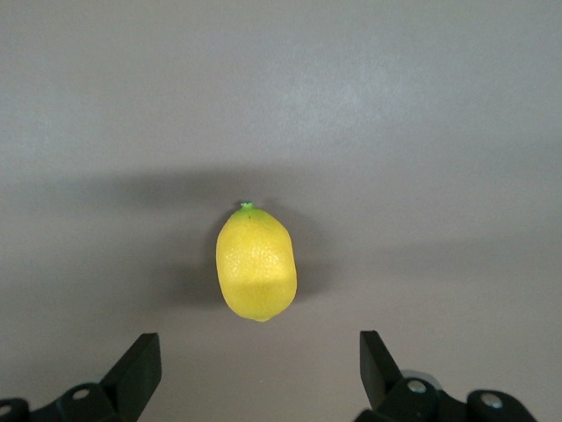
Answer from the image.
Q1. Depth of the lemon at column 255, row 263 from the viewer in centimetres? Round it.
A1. 24 cm

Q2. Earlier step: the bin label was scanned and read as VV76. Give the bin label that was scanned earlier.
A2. VV76

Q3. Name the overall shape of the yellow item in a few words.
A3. Oval, slightly tapered

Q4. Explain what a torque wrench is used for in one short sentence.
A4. It tightens bolts or nuts to a set torque.

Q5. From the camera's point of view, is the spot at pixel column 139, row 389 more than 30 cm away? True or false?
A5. False

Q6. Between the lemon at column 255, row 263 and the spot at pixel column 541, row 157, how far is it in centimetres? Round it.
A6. 25 cm

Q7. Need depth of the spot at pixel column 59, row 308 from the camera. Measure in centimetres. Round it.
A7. 30 cm

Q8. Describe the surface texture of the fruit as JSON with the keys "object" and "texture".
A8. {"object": "lemon", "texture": "slightly dimpled"}

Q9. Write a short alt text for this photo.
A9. Lemon between two black gripper fingers

